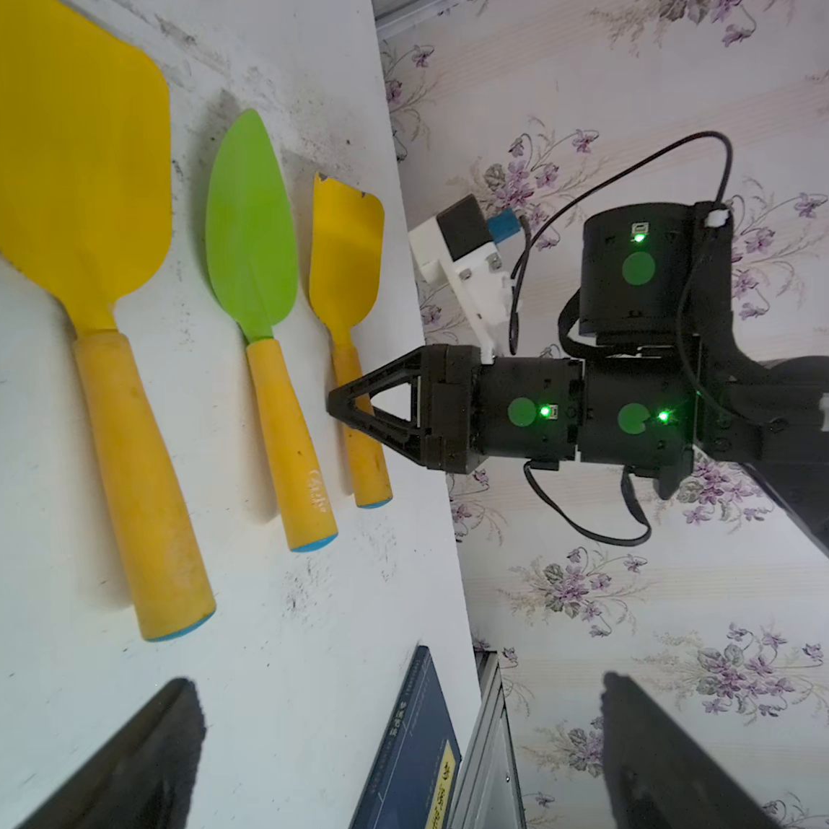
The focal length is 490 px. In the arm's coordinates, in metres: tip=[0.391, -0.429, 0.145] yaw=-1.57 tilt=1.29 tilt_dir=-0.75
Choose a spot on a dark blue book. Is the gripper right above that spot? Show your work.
Dark blue book: at (410, 765)
Spot straight below the gripper: (2, 666)
Gap right in the image: about 0.289 m
Gap up in the image: about -0.098 m
Image right, in the arm's axes = (cos(yaw), sin(yaw)) = (cos(-1.57), sin(-1.57)) = (0.001, -1.000)
Image up, in the arm's axes = (-sin(yaw), cos(yaw)) = (1.000, 0.001)
Move = gap right * image right + gap up * image up = 0.289 * (0.001, -1.000) + (-0.098) * (1.000, 0.001) = (-0.098, -0.289) m
Goal = tip + move = (0.391, -0.429) + (-0.098, -0.289) = (0.293, -0.718) m
Length of the move = sqrt((-0.098)^2 + (-0.289)^2) = 0.305 m
Lined up (within 0.02 m)? 0.305 >= 0.02, so no
